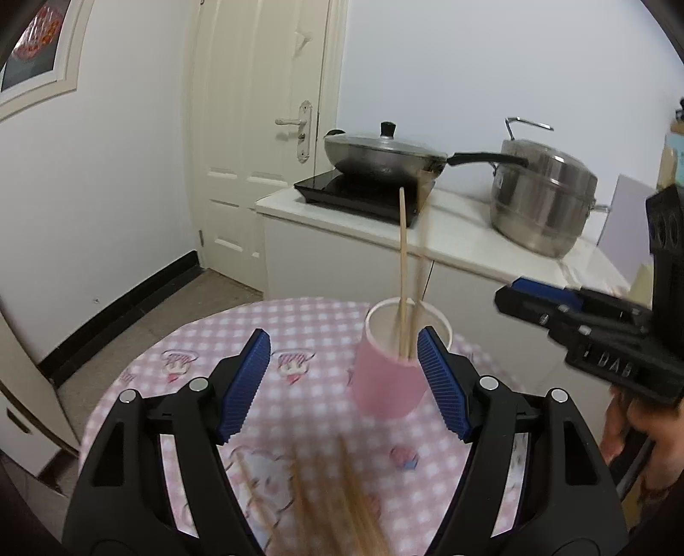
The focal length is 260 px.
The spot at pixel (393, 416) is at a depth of 23.8 cm.
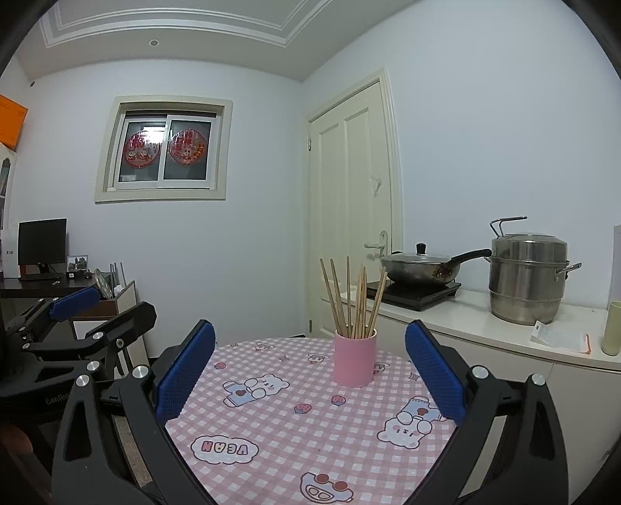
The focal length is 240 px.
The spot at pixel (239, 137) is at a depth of 168.7 cm.
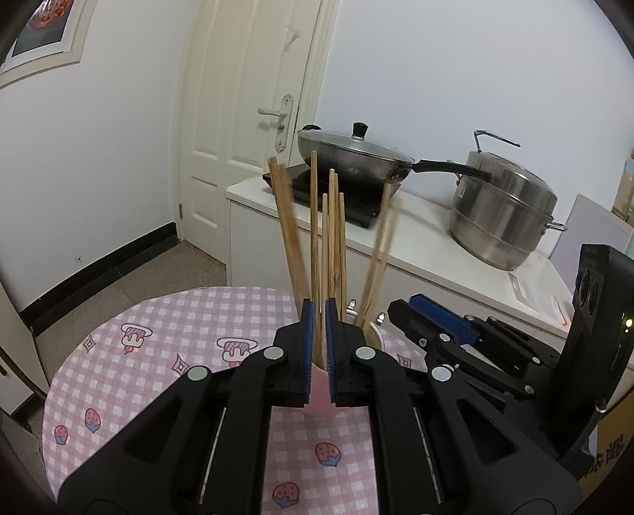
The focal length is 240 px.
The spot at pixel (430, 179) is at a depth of 78.1 cm.
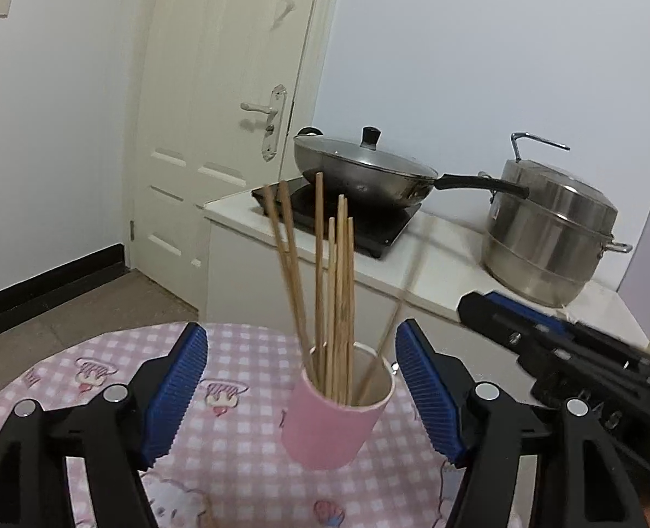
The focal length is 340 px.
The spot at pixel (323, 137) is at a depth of 70.5 cm.
